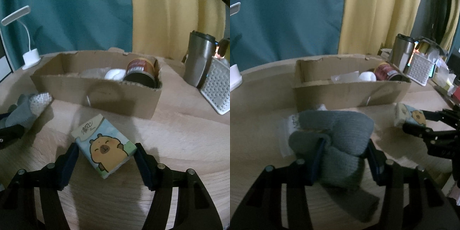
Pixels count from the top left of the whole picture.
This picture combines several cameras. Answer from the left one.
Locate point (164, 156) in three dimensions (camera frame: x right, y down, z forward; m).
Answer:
(0.073, 0.059, 0.138)

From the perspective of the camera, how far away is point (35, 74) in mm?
185

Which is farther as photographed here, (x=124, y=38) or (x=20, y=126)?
(x=124, y=38)

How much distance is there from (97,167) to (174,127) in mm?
148

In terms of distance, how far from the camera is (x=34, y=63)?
0.38 metres

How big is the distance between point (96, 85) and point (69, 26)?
473 millimetres

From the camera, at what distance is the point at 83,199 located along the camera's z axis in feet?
0.33

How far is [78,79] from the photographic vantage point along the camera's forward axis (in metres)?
0.15

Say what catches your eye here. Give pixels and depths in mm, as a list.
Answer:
- capybara tissue pack [105, 147]: 105 mm
- cardboard box [107, 99]: 169 mm
- white lamp [30, 56]: 367 mm
- wooden tabletop [187, 134]: 160 mm
- brown can [140, 72]: 147 mm

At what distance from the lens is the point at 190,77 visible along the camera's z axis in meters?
0.25

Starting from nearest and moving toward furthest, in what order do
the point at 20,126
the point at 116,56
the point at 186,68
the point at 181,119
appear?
1. the point at 20,126
2. the point at 181,119
3. the point at 116,56
4. the point at 186,68

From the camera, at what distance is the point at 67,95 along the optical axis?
19.2cm

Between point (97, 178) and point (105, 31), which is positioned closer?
point (97, 178)

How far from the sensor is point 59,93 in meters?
0.19

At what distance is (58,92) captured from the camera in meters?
0.19

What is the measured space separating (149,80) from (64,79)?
134 mm

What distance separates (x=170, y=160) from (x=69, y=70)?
0.33 m

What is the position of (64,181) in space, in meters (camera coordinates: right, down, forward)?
(-0.037, 0.050, 0.064)
